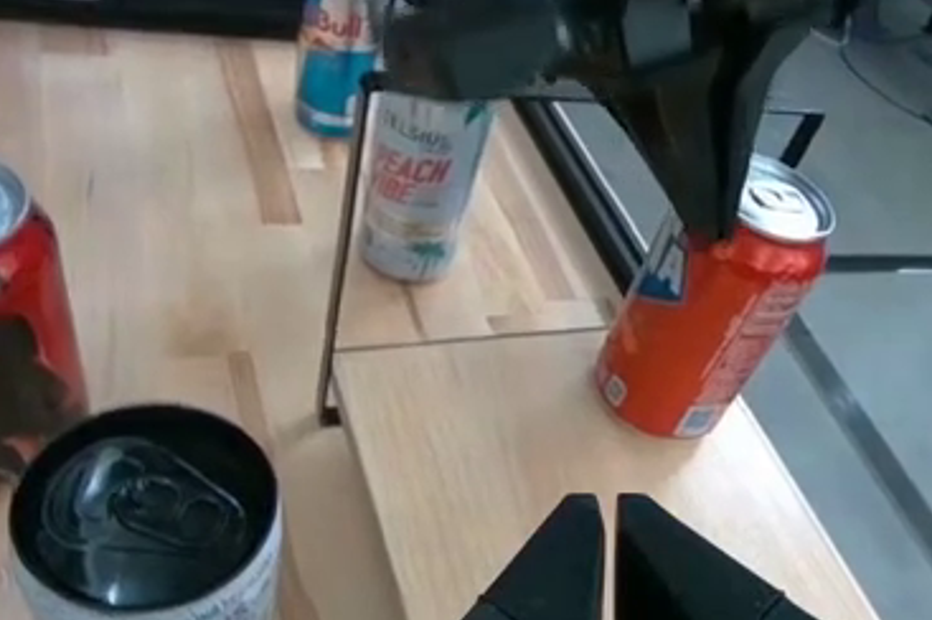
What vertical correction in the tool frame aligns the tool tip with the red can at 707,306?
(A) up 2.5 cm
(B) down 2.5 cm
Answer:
B
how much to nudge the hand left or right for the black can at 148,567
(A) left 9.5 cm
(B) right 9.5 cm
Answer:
A
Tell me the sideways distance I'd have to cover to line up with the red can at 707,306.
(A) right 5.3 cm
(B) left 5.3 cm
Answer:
A
